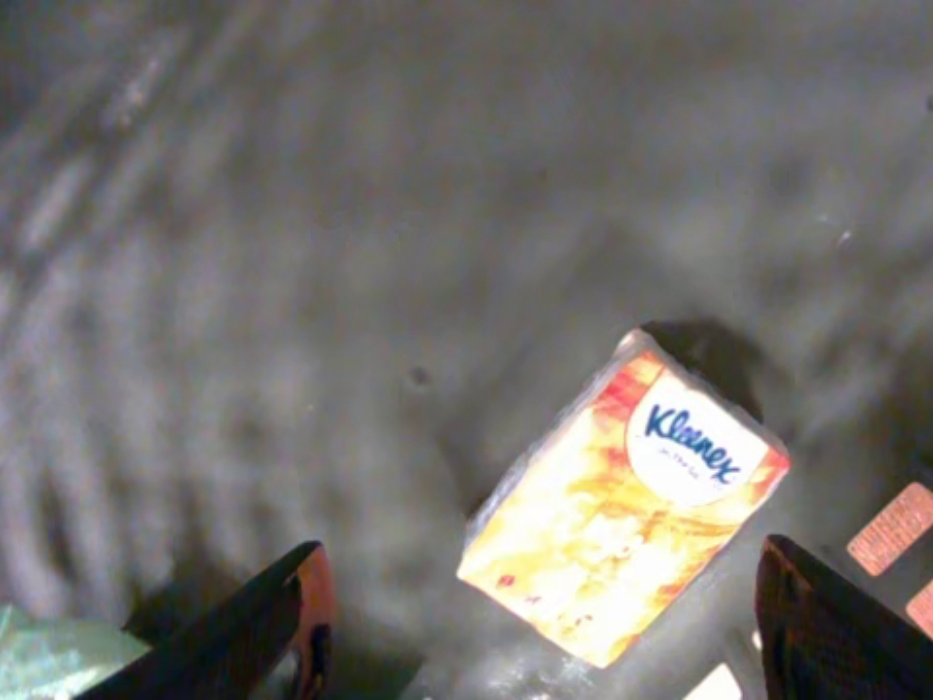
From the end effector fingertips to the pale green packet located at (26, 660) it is 13.7 centimeters.
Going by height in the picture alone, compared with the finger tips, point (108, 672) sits lower.
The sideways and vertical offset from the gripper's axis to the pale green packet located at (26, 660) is 12.1 centimeters to the left and 5.7 centimeters down.
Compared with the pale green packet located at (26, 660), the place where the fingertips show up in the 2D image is higher.
